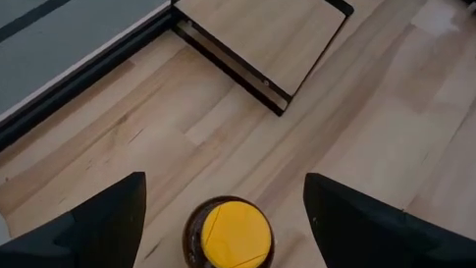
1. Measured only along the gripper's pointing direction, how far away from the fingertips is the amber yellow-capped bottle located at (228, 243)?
approximately 77 millimeters
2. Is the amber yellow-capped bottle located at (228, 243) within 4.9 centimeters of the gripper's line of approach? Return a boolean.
false
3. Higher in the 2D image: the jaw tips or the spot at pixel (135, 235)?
the jaw tips
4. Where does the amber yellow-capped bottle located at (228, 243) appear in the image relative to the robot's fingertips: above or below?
below
